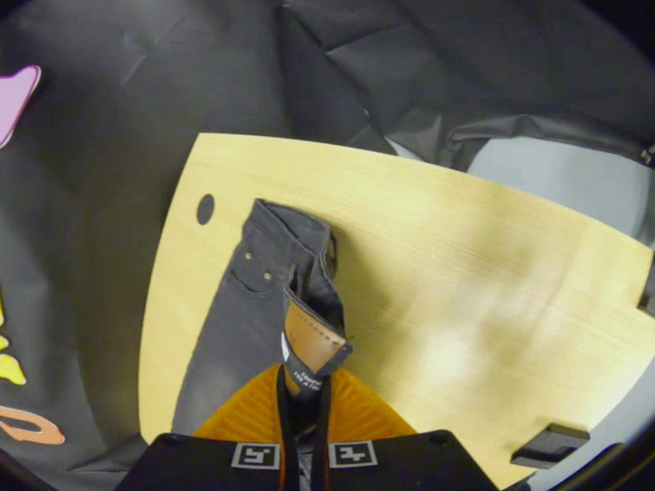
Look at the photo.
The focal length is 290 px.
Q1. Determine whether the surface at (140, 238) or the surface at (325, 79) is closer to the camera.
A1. The surface at (140, 238).

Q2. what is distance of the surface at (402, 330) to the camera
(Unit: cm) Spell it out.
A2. Twenty-three centimetres.

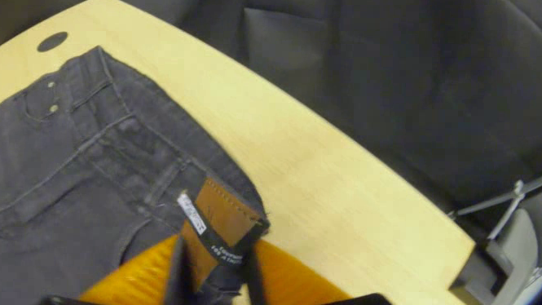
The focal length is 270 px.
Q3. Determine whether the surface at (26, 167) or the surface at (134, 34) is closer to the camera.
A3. The surface at (26, 167).

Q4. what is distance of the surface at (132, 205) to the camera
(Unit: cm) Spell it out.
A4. Fourteen centimetres.

